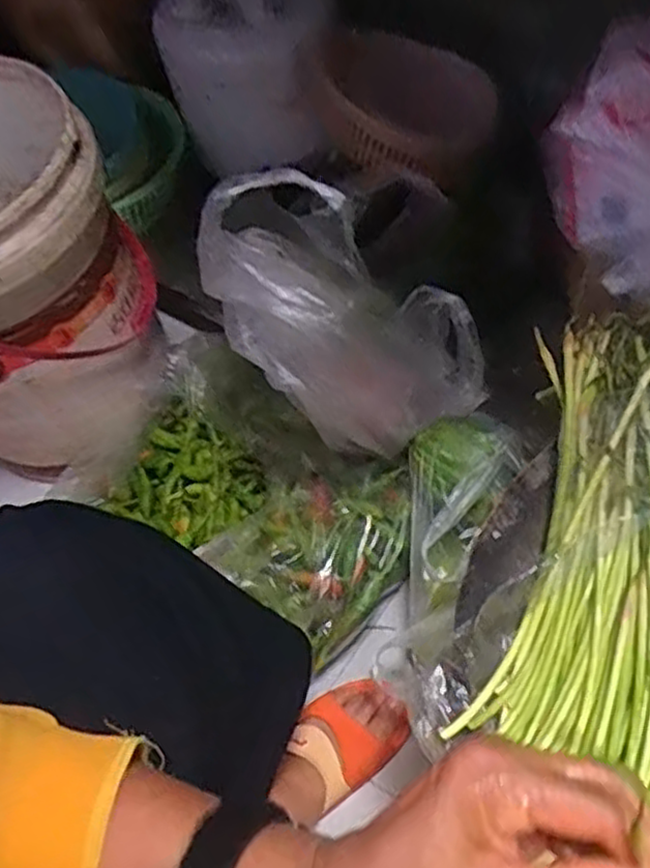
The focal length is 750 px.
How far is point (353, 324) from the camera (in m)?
0.627
